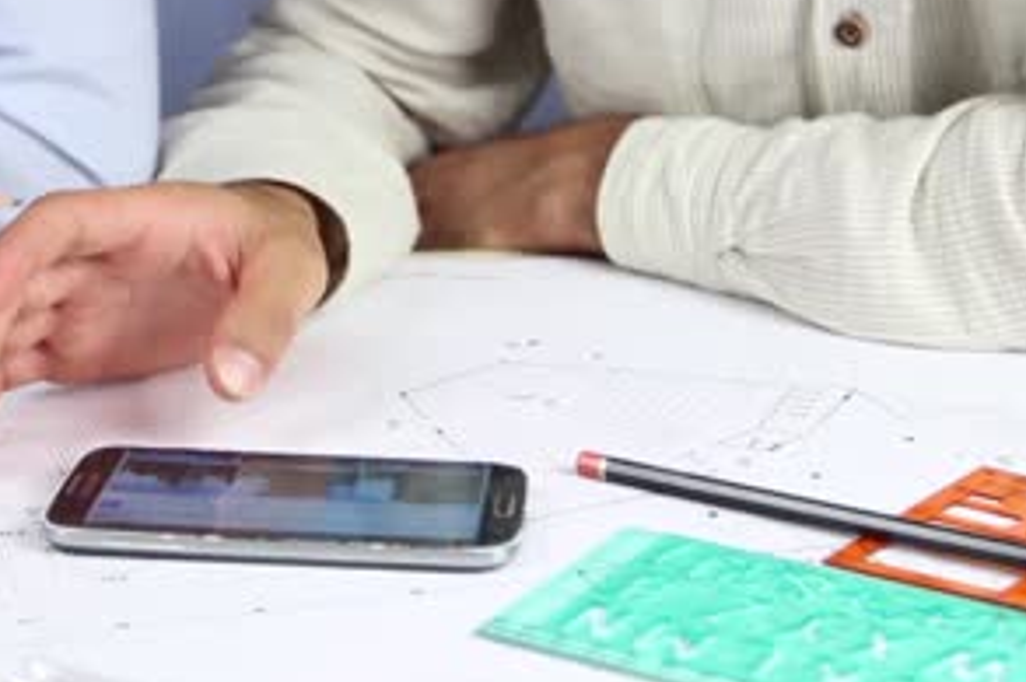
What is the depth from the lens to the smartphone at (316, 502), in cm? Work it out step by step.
Edges: (53, 496), (524, 520)
True size across the view ≈ 15.2 cm
Size in the image = sqrt((524 - 53)^2 + (520 - 496)^2) = 472 px
Focal length ≈ 2190 px
Depth = focal length * true size / size in the image = 2190 * 15.2 / 472 = 70.5 cm
